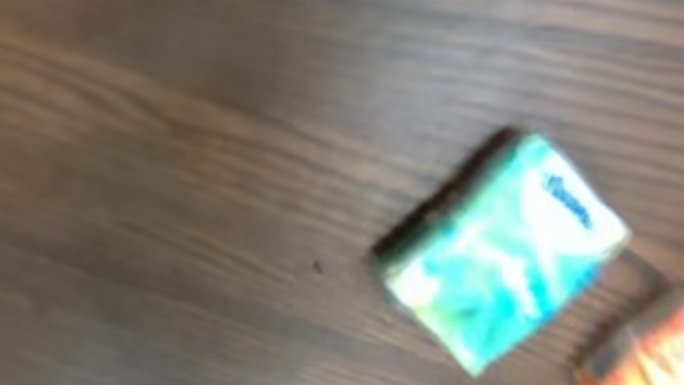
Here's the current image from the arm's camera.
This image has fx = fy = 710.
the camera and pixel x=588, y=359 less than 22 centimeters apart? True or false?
false
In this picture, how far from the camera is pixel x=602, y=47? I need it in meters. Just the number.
0.269
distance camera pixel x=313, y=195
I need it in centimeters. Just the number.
27.1
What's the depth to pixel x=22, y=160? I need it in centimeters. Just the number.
26.2
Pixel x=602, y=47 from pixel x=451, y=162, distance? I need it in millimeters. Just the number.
68
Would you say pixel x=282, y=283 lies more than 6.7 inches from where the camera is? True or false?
true
